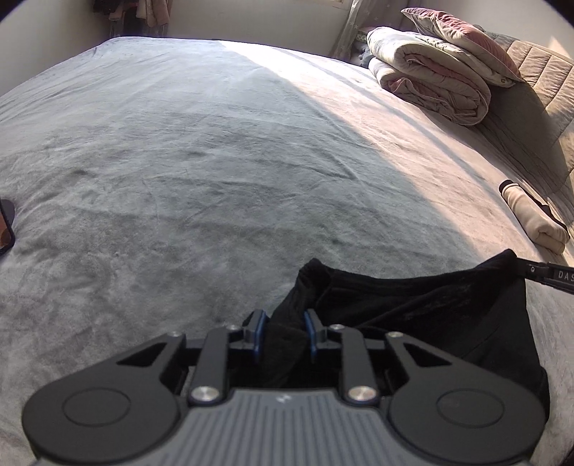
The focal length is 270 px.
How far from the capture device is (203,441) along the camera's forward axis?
4.6cm

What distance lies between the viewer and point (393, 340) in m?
0.090

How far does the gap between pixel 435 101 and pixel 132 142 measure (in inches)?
42.29

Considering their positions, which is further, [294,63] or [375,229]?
[294,63]

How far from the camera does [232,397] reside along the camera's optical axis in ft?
0.200

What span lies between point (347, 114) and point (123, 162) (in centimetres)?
44.7

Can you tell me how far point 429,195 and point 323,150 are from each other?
176mm

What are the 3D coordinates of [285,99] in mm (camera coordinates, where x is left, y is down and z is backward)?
(-6, -313, -486)

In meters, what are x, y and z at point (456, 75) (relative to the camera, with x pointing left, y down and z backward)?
(-0.700, -0.714, -0.728)

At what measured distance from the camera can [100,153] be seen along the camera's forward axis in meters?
0.258

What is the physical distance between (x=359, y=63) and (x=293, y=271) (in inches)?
79.11

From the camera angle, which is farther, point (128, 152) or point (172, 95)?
point (172, 95)

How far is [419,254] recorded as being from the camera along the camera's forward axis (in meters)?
0.260

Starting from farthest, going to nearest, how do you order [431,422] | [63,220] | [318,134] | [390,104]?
[390,104]
[318,134]
[63,220]
[431,422]

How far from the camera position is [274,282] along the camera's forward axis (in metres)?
0.199

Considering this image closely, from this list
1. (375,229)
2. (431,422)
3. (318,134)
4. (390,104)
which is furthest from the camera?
(390,104)

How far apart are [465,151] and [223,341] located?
2.594ft

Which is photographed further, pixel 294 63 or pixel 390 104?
pixel 294 63

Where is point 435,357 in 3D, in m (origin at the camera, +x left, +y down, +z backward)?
(-0.053, 0.036, -0.077)

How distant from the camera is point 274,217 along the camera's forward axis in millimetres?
246

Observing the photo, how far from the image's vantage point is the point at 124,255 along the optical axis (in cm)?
18.3

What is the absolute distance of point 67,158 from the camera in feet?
0.791

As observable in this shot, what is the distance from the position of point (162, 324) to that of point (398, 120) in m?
0.676
